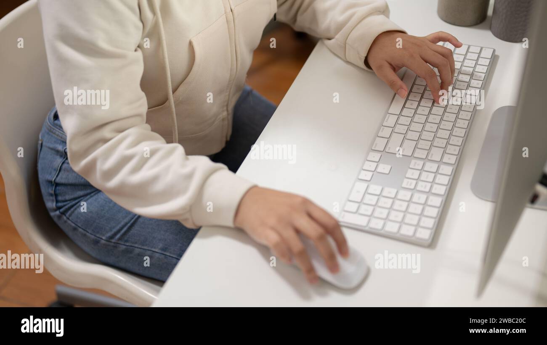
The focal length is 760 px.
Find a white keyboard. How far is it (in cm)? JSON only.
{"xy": [416, 155], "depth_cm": 116.7}
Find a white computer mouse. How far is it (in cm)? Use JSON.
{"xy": [346, 266], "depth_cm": 101.6}
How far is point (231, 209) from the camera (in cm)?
106.5
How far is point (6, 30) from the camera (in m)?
1.277
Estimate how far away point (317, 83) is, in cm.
134.6
